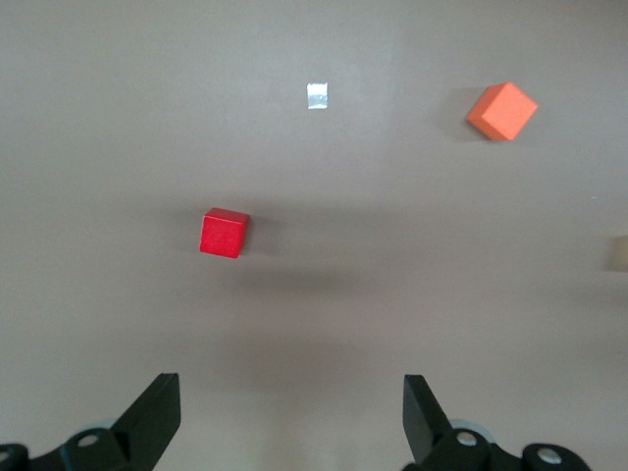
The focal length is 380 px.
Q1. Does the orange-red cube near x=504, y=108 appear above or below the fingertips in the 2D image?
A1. The orange-red cube near x=504, y=108 appears above the fingertips in the 2D image.

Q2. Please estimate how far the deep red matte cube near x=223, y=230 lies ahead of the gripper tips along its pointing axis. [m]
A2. Roughly 0.311 m ahead of the tips.

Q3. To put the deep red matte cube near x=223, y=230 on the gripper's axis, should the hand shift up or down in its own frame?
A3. It's up.

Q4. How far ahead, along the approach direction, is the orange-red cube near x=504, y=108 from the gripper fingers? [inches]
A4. 11.9 in ahead.

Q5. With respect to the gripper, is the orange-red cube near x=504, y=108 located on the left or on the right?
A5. The orange-red cube near x=504, y=108? right.

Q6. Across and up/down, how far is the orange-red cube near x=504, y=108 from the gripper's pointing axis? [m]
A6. Shift 0.233 m right and 0.192 m up.

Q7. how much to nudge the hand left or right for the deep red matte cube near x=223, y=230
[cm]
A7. 10.6 cm left or so.

